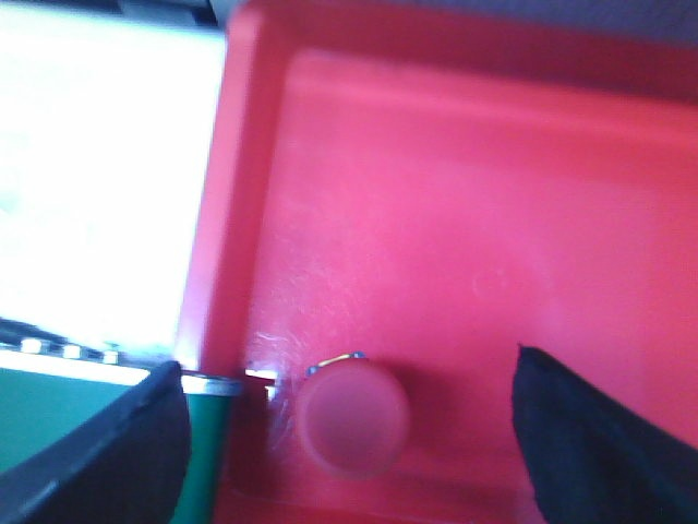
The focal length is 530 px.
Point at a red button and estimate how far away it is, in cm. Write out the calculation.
Position in the image: (353, 419)
Edge pixels: (304, 381), (399, 452)
Size in pixels = √((399 - 304)² + (452 - 381)²) = 119 px
Physical size ≈ 3.9 cm
Depth = focal length × physical size / size in pixels = 530 × 3.9 / 119 = 17.4 cm
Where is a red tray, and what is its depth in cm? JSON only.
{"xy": [458, 217], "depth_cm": 26.6}
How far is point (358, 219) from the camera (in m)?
0.265
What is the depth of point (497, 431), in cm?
24.6
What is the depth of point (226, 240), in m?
0.242
